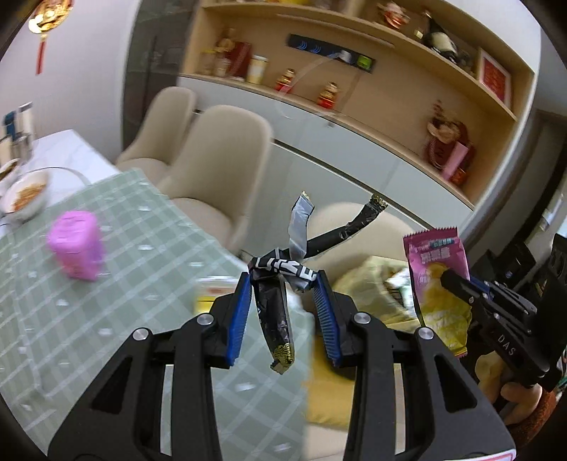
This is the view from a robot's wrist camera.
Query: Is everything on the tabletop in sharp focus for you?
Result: No, the pink object and the cloth's pattern look blurry.
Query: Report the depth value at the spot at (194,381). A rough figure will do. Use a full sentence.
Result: The depth of the spot at (194,381) is 2in.
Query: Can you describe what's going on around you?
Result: I'm in a room with a table covered in a checked cloth, beige chairs around it, and a wooden shelf of ornaments along the wall. A crumpled black, gold and silvery wrapper is at my gripper, and a person with a tattooed arm on the right is holding a pink and yellow packet. A blurry pink object sits on the table to the left.
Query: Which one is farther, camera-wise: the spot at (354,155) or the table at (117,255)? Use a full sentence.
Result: From the camera's viewpoint, the farther of the spot at (354,155) and the table at (117,255) is the spot at (354,155).
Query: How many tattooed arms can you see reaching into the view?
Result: Just one
